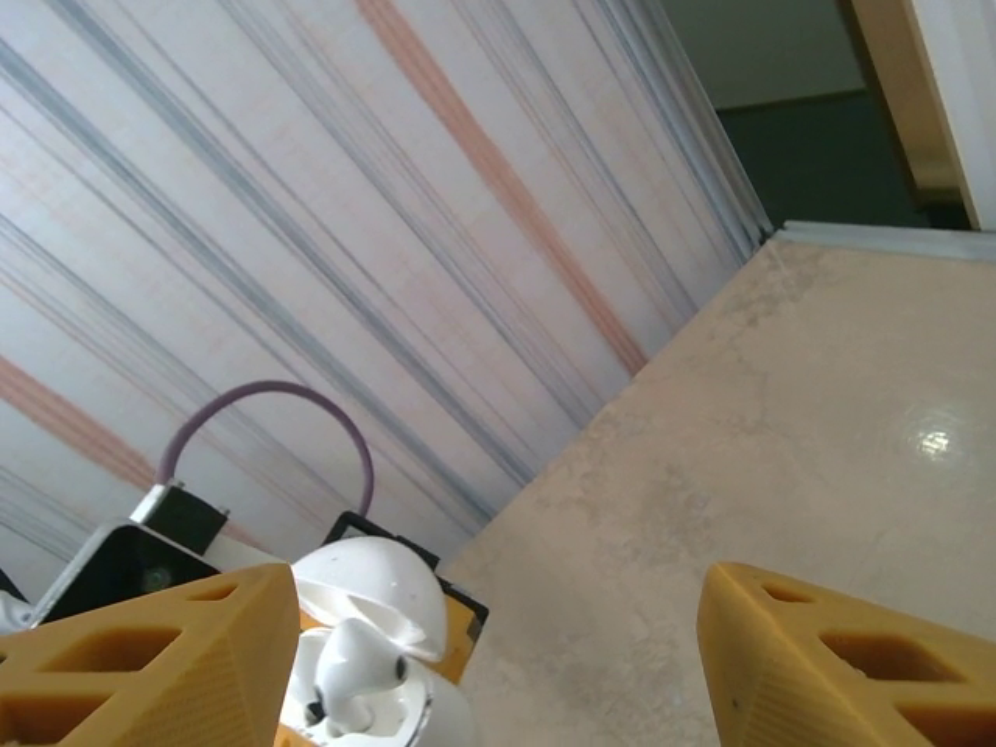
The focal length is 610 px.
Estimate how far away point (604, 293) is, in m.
0.82
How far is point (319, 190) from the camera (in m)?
0.66
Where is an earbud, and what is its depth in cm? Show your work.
Pixel: (361, 662)
Opposite edges: (324, 714), (382, 634)
Span in the image = √((382 - 324)² + (714 - 634)²) = 99 px
True span ≈ 1.8 cm
Depth = focal length · true span / span in the image = 610 · 1.8 / 99 = 11.1 cm
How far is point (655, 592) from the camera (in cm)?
55.3
